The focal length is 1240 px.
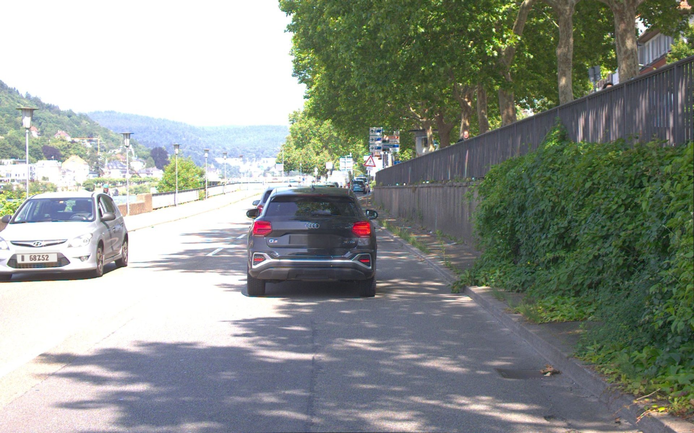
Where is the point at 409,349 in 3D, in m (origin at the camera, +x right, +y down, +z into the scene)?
(0.63, 1.33, 12.06)

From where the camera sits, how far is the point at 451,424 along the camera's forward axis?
8.25 m

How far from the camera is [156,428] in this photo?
7.82 metres

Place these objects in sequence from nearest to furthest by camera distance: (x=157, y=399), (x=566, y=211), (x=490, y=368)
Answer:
(x=157, y=399) < (x=490, y=368) < (x=566, y=211)

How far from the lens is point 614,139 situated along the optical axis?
1508cm

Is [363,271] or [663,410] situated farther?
[363,271]

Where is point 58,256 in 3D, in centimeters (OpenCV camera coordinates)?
(-484, 75, 2095)

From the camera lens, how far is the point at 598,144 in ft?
52.3

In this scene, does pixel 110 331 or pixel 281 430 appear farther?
pixel 110 331

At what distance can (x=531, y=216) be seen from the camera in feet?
57.4

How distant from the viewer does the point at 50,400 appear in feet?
28.5

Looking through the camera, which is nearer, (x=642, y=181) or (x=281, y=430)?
(x=281, y=430)

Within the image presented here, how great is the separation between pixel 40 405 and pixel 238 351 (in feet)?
10.2

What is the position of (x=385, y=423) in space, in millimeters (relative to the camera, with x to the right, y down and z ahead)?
(271, 1405, 8263)

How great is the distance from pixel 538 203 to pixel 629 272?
4.88 meters

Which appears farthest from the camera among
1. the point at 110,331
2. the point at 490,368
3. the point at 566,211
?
the point at 566,211

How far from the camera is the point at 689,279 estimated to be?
8.53 meters

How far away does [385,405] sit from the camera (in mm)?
8965

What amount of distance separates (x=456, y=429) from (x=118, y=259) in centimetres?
1438

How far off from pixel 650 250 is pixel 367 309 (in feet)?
17.5

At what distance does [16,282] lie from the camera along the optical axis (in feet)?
67.9

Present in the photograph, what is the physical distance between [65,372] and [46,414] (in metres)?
1.81

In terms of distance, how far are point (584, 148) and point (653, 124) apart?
1.87 meters
